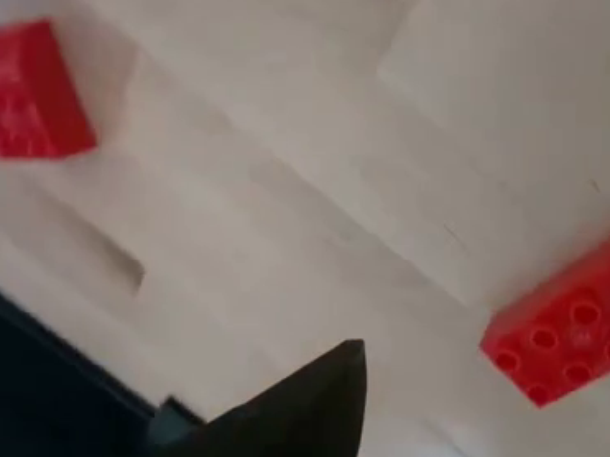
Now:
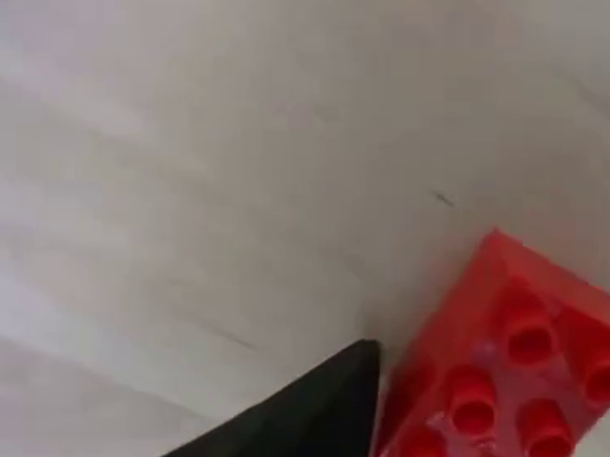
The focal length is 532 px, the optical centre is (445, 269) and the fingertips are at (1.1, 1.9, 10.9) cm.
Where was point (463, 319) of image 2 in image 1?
[598, 267]
